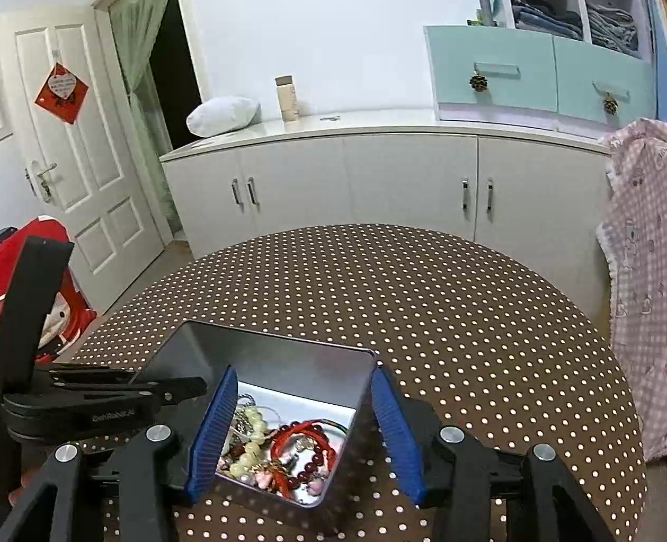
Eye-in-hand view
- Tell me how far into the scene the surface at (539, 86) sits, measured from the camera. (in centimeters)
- 66.5 centimeters
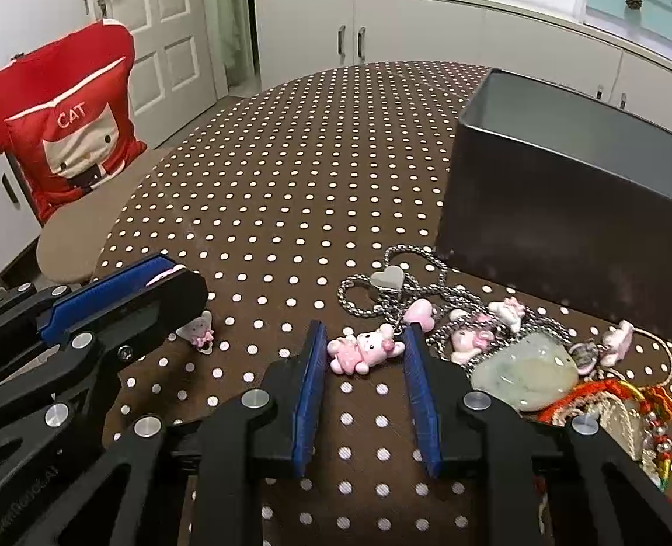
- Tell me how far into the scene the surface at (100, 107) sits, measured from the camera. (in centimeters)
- 64.8 centimeters
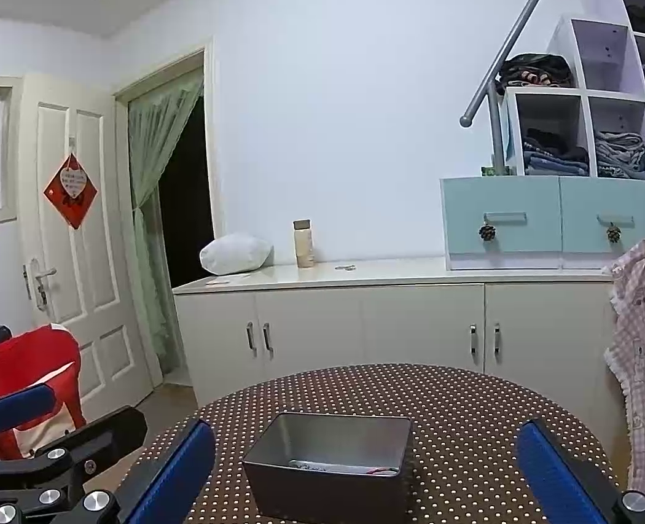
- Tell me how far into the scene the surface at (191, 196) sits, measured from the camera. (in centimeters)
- 239.2 centimeters
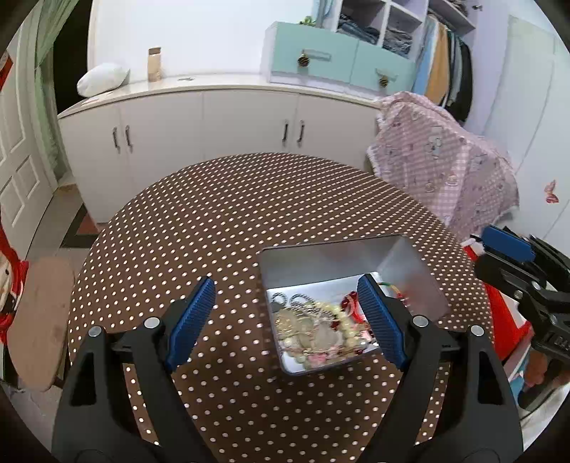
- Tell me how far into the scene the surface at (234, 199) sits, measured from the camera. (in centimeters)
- 29.8 centimeters
